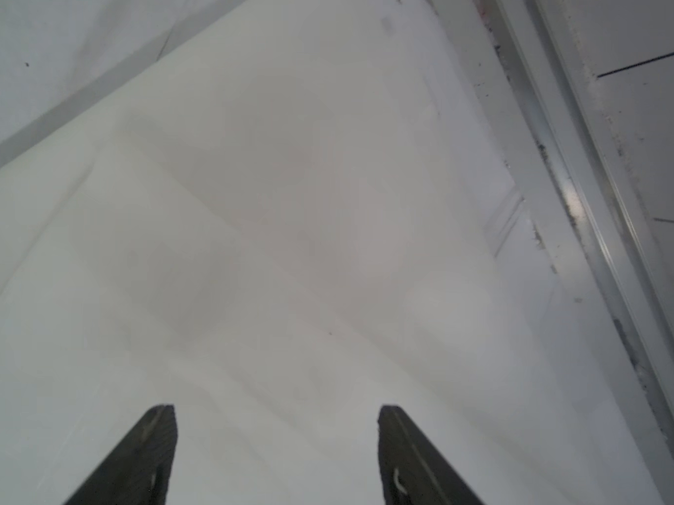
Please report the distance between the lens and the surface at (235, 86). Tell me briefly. 12.5 cm from the camera.
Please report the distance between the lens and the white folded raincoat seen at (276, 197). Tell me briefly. 13.6 cm from the camera.
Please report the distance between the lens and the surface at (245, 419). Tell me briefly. 15.2 cm from the camera.
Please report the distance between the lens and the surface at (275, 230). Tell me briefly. 13.9 cm from the camera.
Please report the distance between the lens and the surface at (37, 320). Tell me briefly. 12.3 cm from the camera.
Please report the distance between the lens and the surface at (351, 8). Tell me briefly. 13.1 cm from the camera.
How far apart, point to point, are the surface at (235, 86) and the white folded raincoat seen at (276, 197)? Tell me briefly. Around 4.5 cm, point to point.
